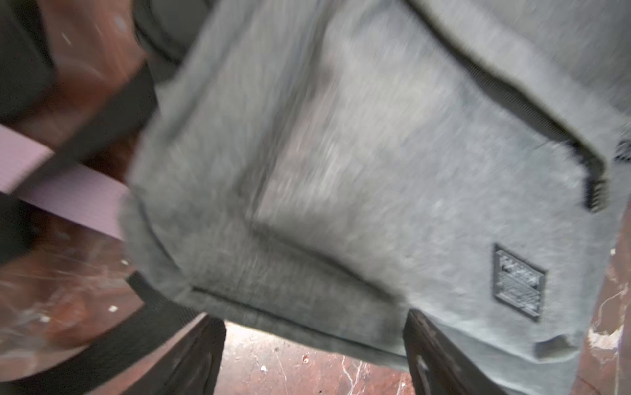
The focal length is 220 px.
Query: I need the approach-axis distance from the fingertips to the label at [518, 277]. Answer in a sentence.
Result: The remaining forward travel before the fingers are even with the label at [518, 277] is 0.033 meters.
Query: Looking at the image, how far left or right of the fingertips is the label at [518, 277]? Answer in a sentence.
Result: Taken left-right from the claw, the label at [518, 277] is located 0.119 meters to the right.
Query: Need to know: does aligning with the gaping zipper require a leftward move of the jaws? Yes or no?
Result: No
